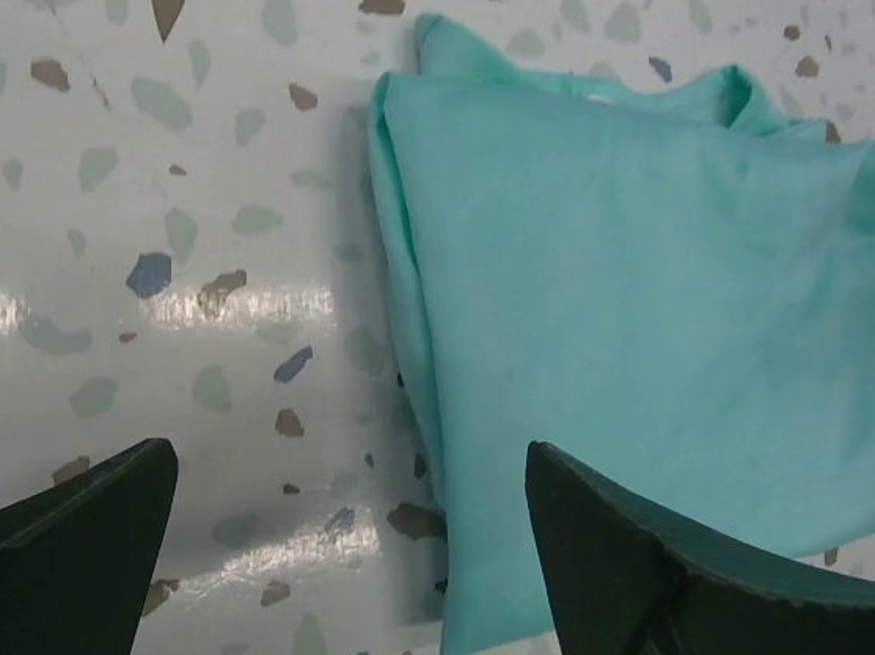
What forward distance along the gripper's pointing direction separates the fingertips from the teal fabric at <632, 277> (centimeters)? approx. 9.8 centimeters
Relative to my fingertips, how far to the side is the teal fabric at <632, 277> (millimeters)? right 106 millimeters
